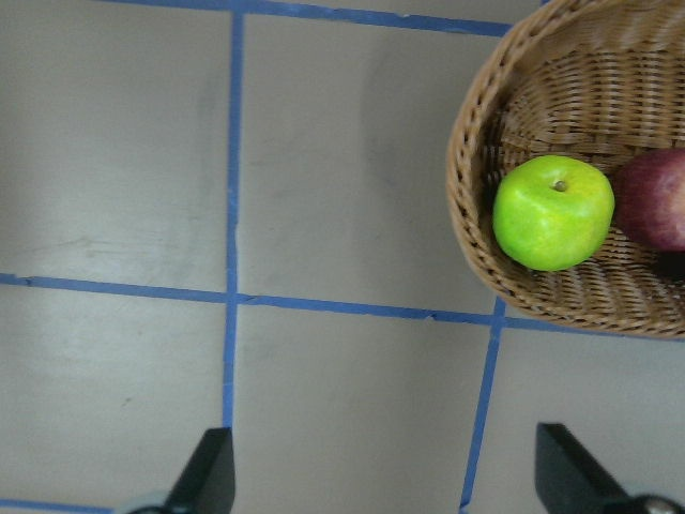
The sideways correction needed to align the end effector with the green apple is 12.6 centimeters right.
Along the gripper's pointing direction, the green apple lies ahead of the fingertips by 18.1 centimeters.
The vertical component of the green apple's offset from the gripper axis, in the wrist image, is 6.7 centimeters up.
